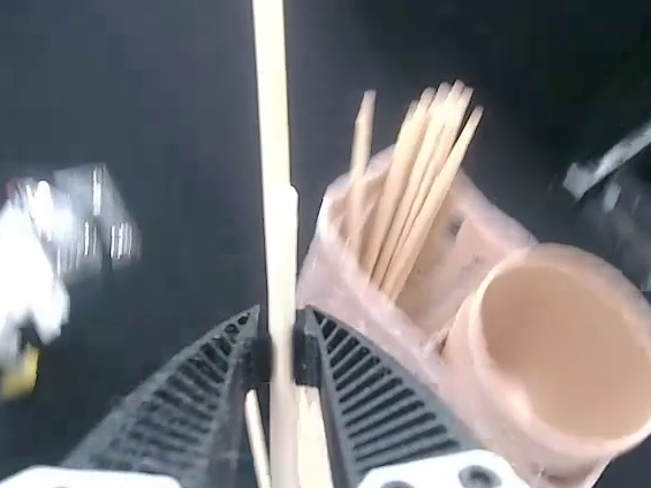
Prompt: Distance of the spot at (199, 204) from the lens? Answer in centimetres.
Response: ~38.8 cm.

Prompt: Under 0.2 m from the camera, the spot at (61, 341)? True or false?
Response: False.

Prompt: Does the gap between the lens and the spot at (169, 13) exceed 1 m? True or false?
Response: False.

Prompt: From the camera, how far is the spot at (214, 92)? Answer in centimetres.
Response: ~43.8 cm.

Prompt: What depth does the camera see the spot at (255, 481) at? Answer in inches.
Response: ~12.3 in.

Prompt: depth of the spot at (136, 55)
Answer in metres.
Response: ~0.435 m.

